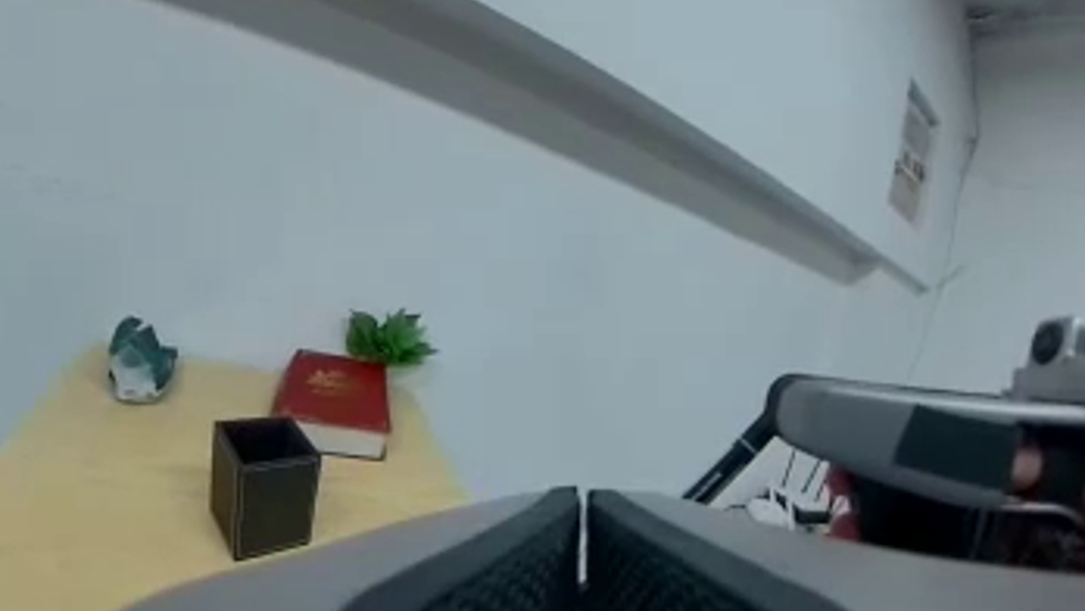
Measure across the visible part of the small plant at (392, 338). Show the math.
Real size ≈ 17.0 cm
Endpoints: (344, 338), (428, 338)
Apparent size = 428 - 344 = 84 px
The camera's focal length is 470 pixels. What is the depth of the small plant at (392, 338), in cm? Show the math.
Depth = focal length · real size / apparent size = 470 · 17.0 / 84 = 95.1 cm
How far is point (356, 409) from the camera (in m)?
0.698
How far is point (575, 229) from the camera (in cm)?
112.0
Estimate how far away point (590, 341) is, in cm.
120.9
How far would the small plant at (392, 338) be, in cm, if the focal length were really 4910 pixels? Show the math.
Depth = focal length · real size / apparent size = 4910 · 17.0 / 84 = 993.7 cm
